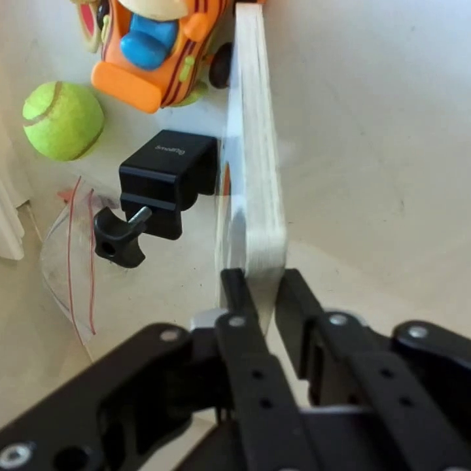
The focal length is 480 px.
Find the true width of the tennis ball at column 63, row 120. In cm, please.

6.4 centimeters

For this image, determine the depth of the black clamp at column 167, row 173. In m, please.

0.334 meters from the camera.

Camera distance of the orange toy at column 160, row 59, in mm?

It's about 295 millimeters away.

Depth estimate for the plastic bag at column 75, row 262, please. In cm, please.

The depth is 41.4 centimeters.

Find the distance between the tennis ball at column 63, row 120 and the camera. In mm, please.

It's roughly 374 millimeters from the lens.

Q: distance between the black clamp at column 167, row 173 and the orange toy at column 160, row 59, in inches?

~3.0 inches

